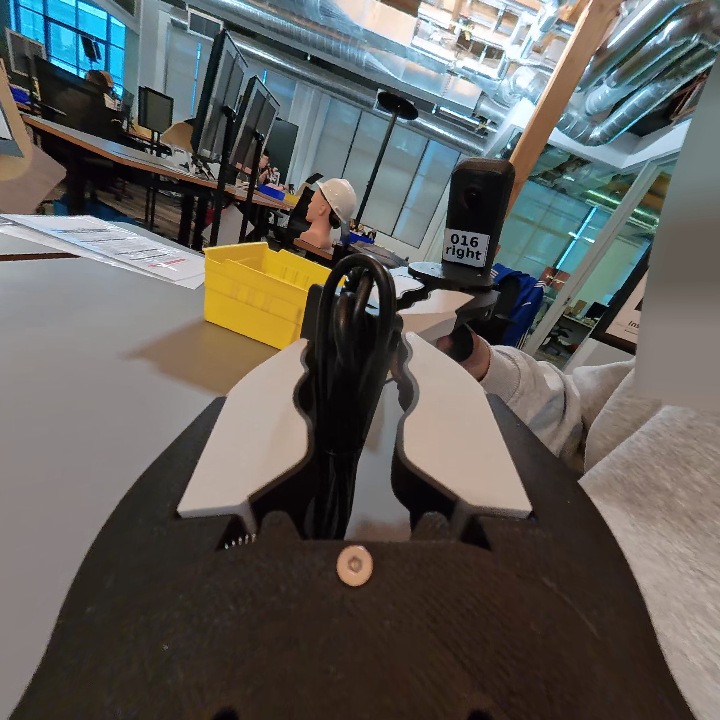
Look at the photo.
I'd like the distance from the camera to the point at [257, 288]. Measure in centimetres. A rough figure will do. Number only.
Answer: 41
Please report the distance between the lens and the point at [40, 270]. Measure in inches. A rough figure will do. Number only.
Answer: 16
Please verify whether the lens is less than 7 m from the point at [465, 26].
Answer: yes
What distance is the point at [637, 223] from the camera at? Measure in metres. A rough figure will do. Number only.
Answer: 3.81
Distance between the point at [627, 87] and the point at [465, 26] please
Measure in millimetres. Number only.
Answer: 1933
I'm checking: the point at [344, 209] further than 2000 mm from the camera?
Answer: no
